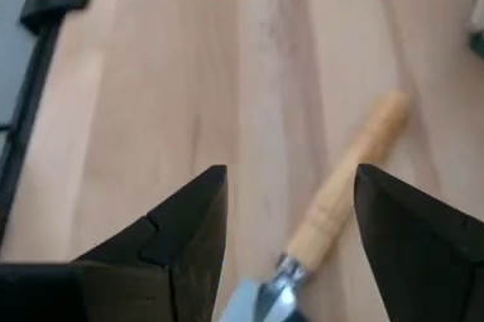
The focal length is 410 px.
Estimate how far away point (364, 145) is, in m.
0.190
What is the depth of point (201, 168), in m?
0.220
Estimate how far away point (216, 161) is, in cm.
21.9
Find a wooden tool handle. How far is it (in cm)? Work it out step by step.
Pixel: (330, 207)
Endpoints: (299, 260), (401, 94)
Apparent span = √((401 - 299)² + (260 - 94)²) = 195 px
True span ≈ 9.4 cm
Depth = focal length × true span / apparent span = 410 × 9.4 / 195 = 19.8 cm
